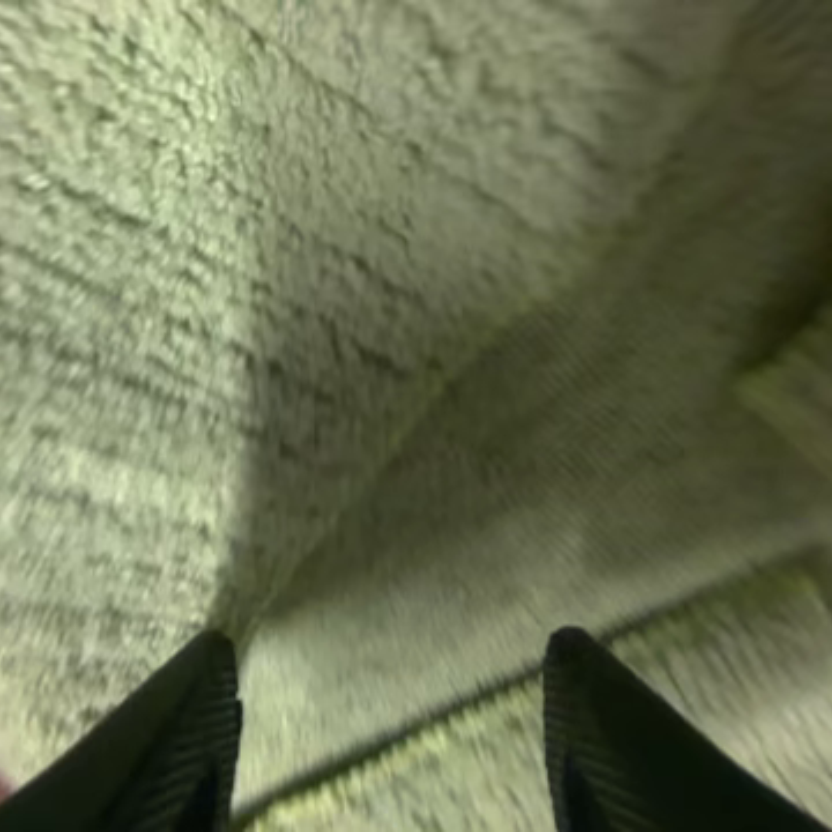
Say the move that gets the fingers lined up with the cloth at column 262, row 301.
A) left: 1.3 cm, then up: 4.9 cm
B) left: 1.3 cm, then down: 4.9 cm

A

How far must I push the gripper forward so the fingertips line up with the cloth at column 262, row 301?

0.6 cm

